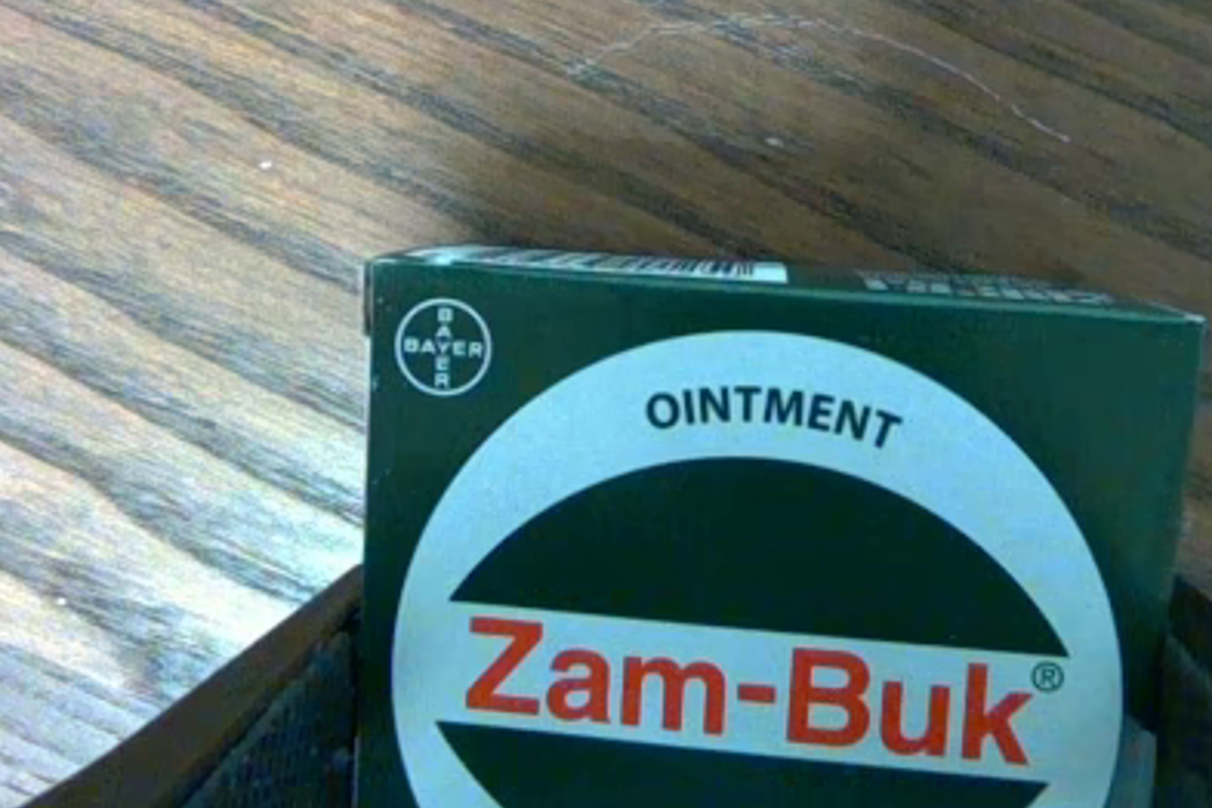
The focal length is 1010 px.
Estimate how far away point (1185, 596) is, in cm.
8.1
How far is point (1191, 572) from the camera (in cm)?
10.2
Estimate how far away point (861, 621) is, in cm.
7.5
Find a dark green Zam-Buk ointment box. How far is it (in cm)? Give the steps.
Position in the image: (772, 498)
Endpoints: (370, 527), (1177, 541)
Span in the image = √((1177 - 370)² + (541 - 527)²) = 807 px
True span ≈ 6.1 cm
Depth = focal length × true span / span in the image = 1010 × 6.1 / 807 = 7.6 cm
